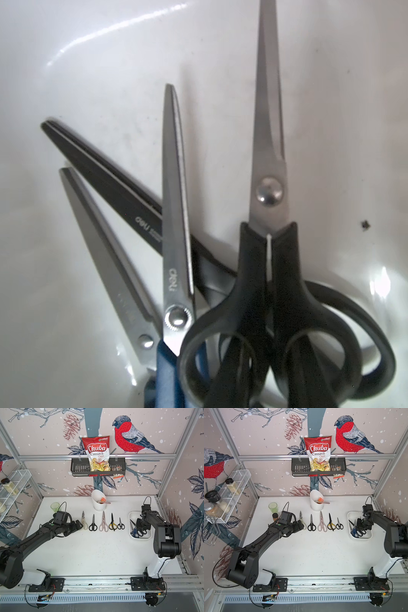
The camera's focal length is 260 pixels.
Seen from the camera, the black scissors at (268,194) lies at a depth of 8.3 cm.
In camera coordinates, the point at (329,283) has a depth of 10.8 cm.
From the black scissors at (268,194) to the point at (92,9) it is 9.3 cm.
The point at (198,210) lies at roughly 11.5 cm from the camera.
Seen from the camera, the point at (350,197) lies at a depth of 9.6 cm.
